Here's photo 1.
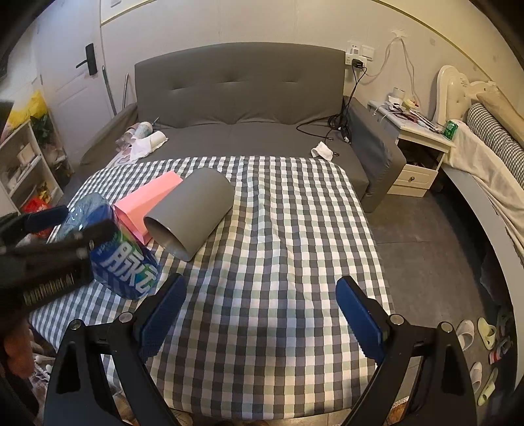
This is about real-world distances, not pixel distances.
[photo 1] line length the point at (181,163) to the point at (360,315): 14.8 inches
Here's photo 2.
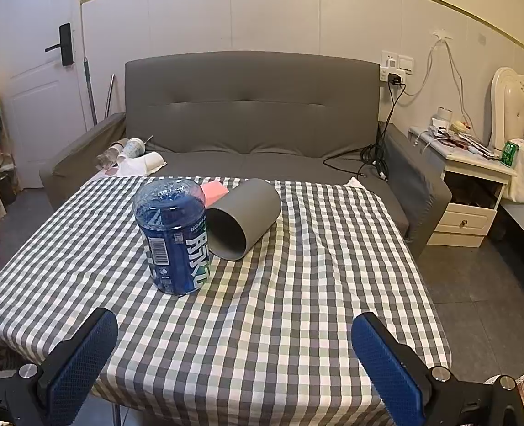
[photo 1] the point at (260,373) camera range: 5.8 inches
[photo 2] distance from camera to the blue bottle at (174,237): 9.6 inches
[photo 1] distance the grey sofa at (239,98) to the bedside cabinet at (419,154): 44.2 inches
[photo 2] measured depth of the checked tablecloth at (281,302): 11.2 inches
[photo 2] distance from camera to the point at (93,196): 18.2 inches
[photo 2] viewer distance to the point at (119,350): 8.5 inches
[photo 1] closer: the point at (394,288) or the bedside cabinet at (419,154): the point at (394,288)
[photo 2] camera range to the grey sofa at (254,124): 45.8 inches
